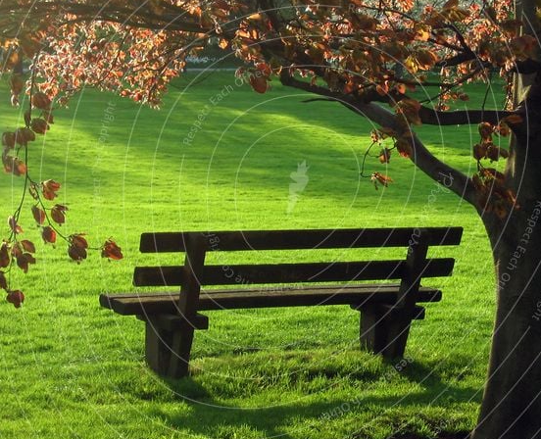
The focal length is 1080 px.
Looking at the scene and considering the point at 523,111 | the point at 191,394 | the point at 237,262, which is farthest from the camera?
the point at 237,262

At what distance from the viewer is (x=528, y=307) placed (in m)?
7.65

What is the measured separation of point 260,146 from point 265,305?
76.3 feet

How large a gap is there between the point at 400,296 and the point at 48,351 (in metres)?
3.51

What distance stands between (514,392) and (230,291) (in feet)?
10.1

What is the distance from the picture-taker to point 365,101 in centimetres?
733

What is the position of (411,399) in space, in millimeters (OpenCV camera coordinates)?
(1192, 1524, 9144)

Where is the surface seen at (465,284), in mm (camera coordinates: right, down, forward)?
(2702, 905, 14958)

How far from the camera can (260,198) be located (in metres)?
23.7

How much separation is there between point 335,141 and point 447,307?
2192 centimetres

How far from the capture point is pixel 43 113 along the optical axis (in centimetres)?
660

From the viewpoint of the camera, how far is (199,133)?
3659 centimetres

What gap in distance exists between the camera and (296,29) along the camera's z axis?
25.1ft

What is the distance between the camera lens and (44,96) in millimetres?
6265

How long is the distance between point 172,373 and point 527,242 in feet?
11.7

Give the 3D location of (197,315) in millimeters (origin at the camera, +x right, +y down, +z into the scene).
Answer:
(-630, 824, 9350)

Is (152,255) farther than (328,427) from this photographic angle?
Yes

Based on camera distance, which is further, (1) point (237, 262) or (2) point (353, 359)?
(1) point (237, 262)

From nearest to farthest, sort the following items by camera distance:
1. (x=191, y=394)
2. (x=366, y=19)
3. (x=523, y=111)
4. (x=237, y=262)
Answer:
1. (x=366, y=19)
2. (x=523, y=111)
3. (x=191, y=394)
4. (x=237, y=262)

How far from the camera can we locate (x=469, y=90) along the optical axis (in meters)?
48.6

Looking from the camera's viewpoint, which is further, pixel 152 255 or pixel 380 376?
pixel 152 255

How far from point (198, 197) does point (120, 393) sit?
1471cm

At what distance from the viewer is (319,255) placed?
17020 millimetres
